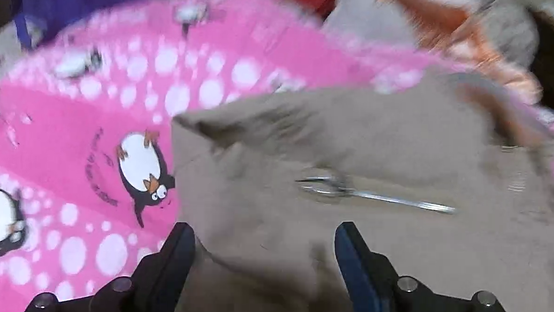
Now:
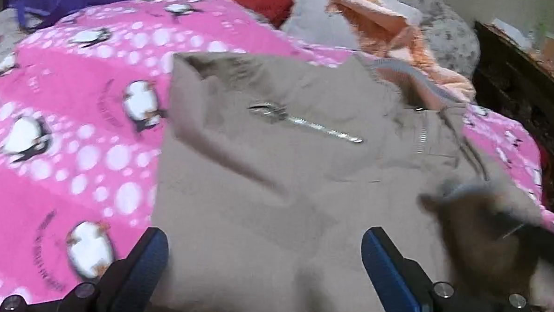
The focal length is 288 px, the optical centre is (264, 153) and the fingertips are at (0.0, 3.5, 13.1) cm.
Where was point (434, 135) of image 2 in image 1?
[529, 185]
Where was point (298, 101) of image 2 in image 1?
[367, 161]
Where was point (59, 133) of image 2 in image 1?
[37, 217]
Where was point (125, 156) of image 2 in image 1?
[120, 252]
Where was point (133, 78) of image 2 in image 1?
[128, 129]
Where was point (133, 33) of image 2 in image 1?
[129, 58]
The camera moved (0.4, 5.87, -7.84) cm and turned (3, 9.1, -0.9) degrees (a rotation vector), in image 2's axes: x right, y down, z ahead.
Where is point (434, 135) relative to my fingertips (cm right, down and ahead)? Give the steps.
In image 1: (529, 185)
Lens distortion: too large to triangulate
Estimated depth: about 27.2 cm
Right of the camera: about 18.5 cm
Down from the camera: about -2.0 cm
From the fingertips = (right, down, depth) - fingertips = (18.5, -2.0, 27.2) - (0.0, 3.5, 13.1) = (18.5, -5.5, 14.1) cm
Between the fingers? no
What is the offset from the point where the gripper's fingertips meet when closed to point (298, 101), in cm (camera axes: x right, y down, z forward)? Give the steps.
In image 1: (367, 161)
Lens distortion: small
Corrected for the turn = (367, 161) rotated by (-3, -9.1, 0.9) degrees = (318, 177)
Parallax in y = 177 - 101 = 76 px
Pixels from centre = 177 - 153 = 24 px
Depth = (focal length * move down - pixels from centre * move ahead) / parallax = (288 * 5.87 - 24 * (-7.84)) / 76 = (1690.56 - (-188.16)) / 76 = 1878.72 / 76 = 24.7 cm
Right of the camera = (x - centre x) * depth / focal length = (298 - 264) * 24.7 / 288 = 2.9 cm
Down from the camera = (y - centre y) * depth / focal length = (101 - 153) * 24.7 / 288 = -4.5 cm
From the fingertips = (right, down, depth) - fingertips = (2.9, -4.5, 24.7) - (0.0, 3.5, 13.1) = (2.9, -8.0, 11.6) cm
Between the fingers? no
